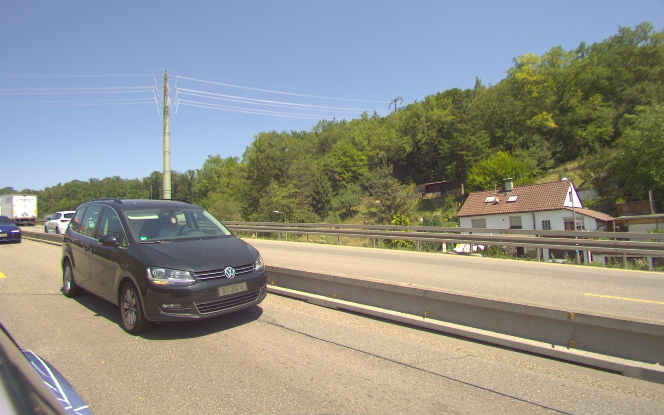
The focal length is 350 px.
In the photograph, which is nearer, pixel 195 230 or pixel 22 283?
pixel 195 230

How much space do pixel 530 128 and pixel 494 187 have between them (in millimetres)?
22146

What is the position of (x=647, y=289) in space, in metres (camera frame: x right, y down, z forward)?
(6.00, 1.51, 6.46)

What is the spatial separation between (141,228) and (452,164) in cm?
5875

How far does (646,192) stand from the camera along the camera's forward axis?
3467 centimetres

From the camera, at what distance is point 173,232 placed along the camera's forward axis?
680 centimetres

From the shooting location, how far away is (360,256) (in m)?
11.5

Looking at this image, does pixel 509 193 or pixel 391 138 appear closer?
pixel 509 193

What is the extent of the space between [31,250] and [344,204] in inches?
2208

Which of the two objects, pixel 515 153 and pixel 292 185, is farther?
pixel 292 185

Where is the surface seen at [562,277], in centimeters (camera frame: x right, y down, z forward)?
(515, 151, 755)

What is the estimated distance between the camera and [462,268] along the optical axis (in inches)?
350

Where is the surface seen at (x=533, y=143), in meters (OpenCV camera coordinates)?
(34.77, -10.39, 58.16)

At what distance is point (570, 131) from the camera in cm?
5841

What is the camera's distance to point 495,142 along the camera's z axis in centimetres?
6251

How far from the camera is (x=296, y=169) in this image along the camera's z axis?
71.8 m

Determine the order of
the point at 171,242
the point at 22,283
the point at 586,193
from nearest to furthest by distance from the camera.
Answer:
the point at 171,242 → the point at 22,283 → the point at 586,193

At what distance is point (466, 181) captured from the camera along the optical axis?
5763 centimetres

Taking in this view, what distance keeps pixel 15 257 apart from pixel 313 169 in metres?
63.9

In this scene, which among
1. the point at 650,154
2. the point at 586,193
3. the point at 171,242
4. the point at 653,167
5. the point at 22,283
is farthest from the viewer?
the point at 586,193

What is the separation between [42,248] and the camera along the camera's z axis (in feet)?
52.7

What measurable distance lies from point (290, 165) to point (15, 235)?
62758 mm

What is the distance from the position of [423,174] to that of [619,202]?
44.4 metres
